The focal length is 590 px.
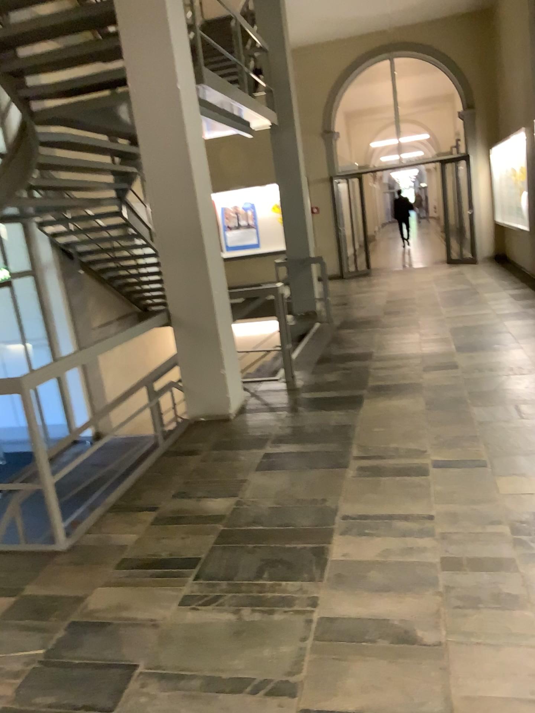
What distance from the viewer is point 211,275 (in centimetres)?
448

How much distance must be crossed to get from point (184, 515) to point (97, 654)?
3.38 feet

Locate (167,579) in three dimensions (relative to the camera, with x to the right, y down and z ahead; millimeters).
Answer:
(-441, 980, 2578)

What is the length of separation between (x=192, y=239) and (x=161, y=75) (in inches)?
45.6

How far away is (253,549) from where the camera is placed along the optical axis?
2.72m

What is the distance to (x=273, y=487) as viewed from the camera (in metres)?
3.33

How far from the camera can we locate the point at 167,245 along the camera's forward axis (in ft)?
14.2

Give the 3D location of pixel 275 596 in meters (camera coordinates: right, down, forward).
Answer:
(0.03, 0.96, 2.36)

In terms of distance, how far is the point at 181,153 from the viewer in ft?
14.0

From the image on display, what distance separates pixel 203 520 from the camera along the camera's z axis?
10.1ft

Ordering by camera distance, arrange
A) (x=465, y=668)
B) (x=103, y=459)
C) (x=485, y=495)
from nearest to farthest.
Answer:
(x=465, y=668) < (x=485, y=495) < (x=103, y=459)

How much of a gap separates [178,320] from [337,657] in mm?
2988

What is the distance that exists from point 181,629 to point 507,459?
200 cm

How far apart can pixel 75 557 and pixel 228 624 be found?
3.30 ft

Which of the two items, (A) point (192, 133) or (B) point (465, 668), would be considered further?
(A) point (192, 133)

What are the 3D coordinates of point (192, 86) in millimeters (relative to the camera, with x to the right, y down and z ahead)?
(-568, -1998, 4410)

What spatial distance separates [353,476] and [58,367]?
1724mm

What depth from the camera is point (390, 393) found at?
15.1ft

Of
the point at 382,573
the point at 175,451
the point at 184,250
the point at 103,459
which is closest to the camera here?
the point at 382,573

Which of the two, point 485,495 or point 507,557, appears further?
point 485,495

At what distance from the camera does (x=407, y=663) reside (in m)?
1.93

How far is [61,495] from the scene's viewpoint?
3.25 meters
